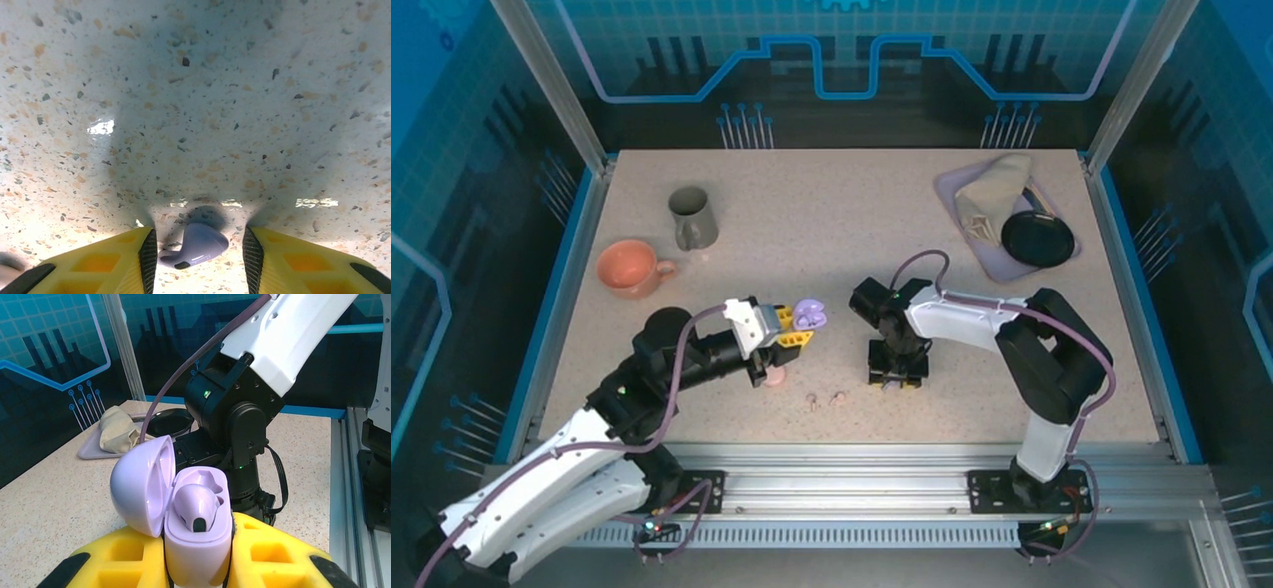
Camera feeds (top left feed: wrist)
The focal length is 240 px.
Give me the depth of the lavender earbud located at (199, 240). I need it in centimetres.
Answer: Relative to the camera, the lavender earbud located at (199, 240) sits at a depth of 8.0 centimetres.
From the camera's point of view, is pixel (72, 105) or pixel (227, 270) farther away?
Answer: Of pixel (227, 270) and pixel (72, 105), the one sitting further away is pixel (227, 270).
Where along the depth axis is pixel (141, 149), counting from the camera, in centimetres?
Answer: The picture puts pixel (141, 149) at a depth of 7.2 centimetres.
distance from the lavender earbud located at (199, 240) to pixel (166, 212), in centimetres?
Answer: The actual distance between the lavender earbud located at (199, 240) and pixel (166, 212) is close to 1.6 centimetres.
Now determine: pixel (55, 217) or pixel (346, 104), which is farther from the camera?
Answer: Of pixel (55, 217) and pixel (346, 104), the camera is farther from pixel (55, 217).
